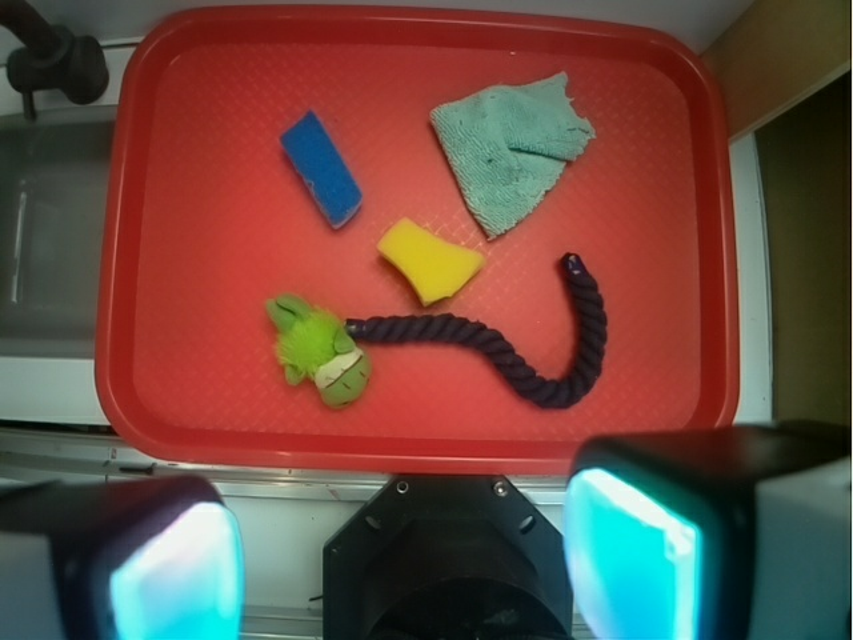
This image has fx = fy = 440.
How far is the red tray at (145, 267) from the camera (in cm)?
27.5
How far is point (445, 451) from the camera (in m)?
0.254
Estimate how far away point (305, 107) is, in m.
0.280
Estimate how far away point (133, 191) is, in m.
0.269
